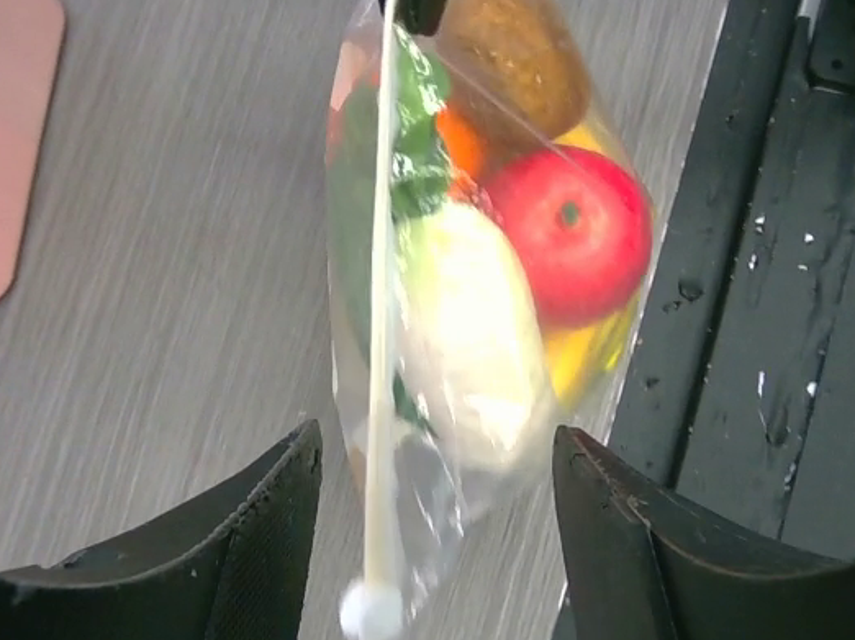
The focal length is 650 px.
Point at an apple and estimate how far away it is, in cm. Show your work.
Pixel: (572, 210)
Opposite edges: (543, 150), (618, 310)
Size in pixels = √((618 - 543)² + (310 - 150)²) = 177 px
Real size ≈ 6.9 cm
Distance = focal length · real size / size in pixels = 650 · 6.9 / 177 = 25.3 cm
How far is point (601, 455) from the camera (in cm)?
12.3
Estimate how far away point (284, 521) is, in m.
0.111
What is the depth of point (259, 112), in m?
0.408
